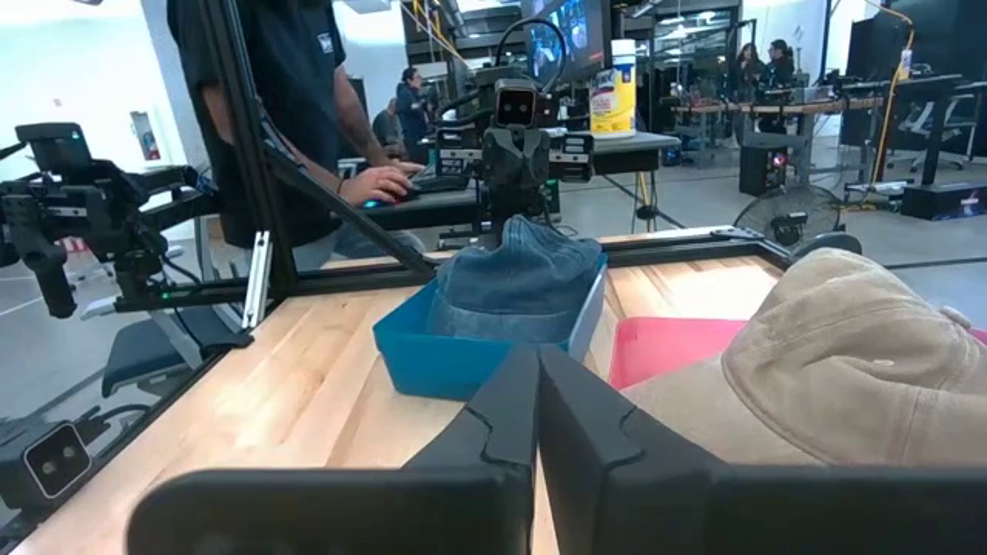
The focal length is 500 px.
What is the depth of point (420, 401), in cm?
46.4
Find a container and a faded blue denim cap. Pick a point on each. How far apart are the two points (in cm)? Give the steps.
Container: pixel (614, 82), depth ≈ 113.4 cm
Faded blue denim cap: pixel (512, 292), depth ≈ 48.7 cm
Gap in the image plane ≈ 53.2 cm
Depth gap = 113.4 − 48.7 = 64.7 cm
Straight-line distance = √(gap in the image plane² + depth gap²) = √(53.2² + 64.7²) = 83.8 cm
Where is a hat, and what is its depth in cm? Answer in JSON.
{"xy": [844, 384], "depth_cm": 26.0}
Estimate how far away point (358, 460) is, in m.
0.393
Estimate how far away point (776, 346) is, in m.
0.296
